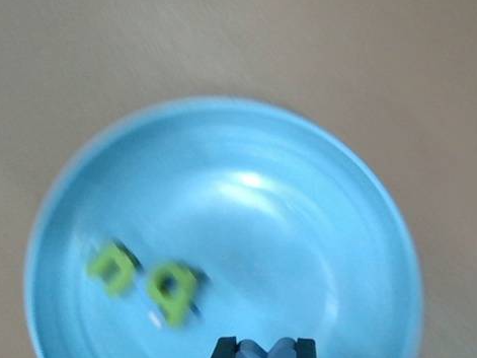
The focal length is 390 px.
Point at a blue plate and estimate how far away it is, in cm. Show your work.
Pixel: (231, 188)
Edges: (27, 258), (412, 244)
Apparent size = √((412 − 27)² + (258 − 244)²) = 385 px
Real size ≈ 19.3 cm
Depth = focal length × real size ÷ apparent size = 390 × 19.3 ÷ 385 = 19.6 cm
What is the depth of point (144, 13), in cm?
21.0
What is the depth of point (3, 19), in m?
0.213
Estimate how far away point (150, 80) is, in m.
0.213
